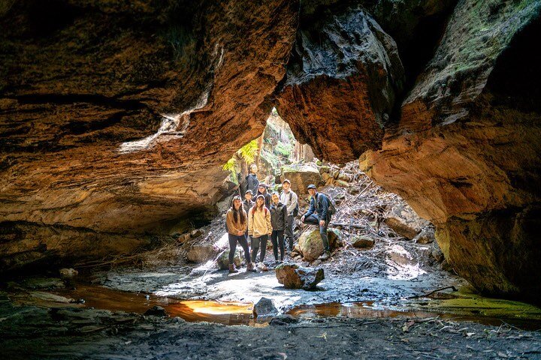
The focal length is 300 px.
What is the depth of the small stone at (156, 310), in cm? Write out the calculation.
Edges: (144, 312), (166, 314)
Actual size ≈ 35.1 cm
Size in pixels = √((166 - 144)² + (314 - 312)²) = 22 px
Distance = focal length × actual size / size in pixels = 300 × 35.1 / 22 = 478.6 cm
